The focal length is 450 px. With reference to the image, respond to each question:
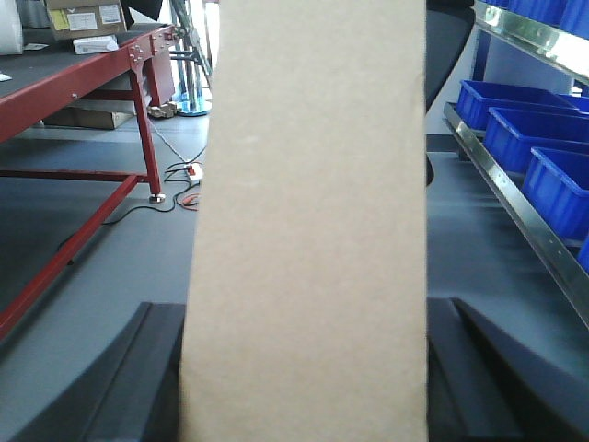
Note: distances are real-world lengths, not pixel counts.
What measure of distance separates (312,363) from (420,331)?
2.0 centimetres

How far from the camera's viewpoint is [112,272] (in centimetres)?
190.4

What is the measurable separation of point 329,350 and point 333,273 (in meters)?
0.013

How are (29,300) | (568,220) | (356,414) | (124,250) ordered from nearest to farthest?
(356,414)
(568,220)
(29,300)
(124,250)

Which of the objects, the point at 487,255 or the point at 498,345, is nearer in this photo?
the point at 498,345

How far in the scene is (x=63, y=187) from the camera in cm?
256.0

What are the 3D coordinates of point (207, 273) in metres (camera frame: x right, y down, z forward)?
(-0.015, 0.012, 0.082)

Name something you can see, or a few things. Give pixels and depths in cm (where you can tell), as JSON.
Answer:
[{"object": "shelf lip", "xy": [515, 207]}, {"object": "cardboard box", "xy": [308, 231], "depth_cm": 8.3}]

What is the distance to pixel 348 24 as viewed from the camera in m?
0.092

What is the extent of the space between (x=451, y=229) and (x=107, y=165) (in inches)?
80.81

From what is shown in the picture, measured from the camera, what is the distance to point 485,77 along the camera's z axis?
8.375 feet

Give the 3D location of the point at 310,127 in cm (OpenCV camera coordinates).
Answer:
(0.3, -1.5, 8.6)

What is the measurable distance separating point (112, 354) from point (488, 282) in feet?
6.303

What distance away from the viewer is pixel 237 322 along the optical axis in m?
0.081

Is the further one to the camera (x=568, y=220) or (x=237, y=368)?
(x=568, y=220)

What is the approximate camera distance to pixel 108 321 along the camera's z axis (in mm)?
1652

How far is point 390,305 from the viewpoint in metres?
0.081

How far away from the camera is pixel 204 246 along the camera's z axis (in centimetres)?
8.3
